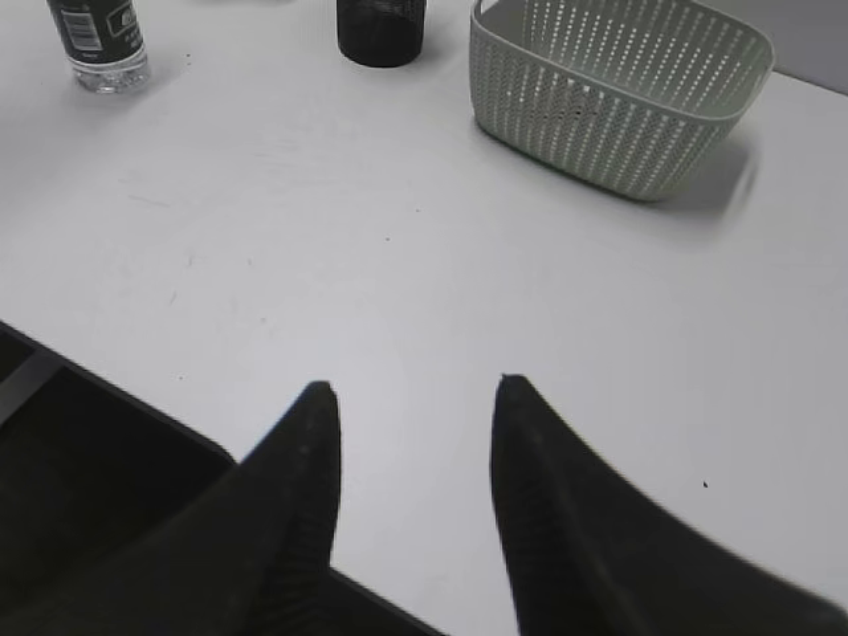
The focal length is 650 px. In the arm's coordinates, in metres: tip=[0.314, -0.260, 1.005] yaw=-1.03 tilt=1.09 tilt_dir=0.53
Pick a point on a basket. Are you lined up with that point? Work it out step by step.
Basket: at (616, 92)
Spot straight below the gripper: below the picture
Error right in the picture ≈ 0.139 m
Error up in the picture ≈ 0.309 m
Picture right, in the arm's axes = (cos(yaw), sin(yaw)) = (cos(-1.03), sin(-1.03)) = (0.515, -0.857)
Picture up, in the arm's axes = (-sin(yaw), cos(yaw)) = (0.857, 0.515)
Move = error right × picture right + error up × picture up = 0.139 × (0.515, -0.857) + 0.309 × (0.857, 0.515) = (0.336, 0.040) m
Target = tip + move = (0.314, -0.260) + (0.336, 0.040) = (0.650, -0.220) m
Length of the move = √(0.336² + 0.040²) = 0.338 m
Lined up (within 0.02 m)? 0.338 ≥ 0.02, so no
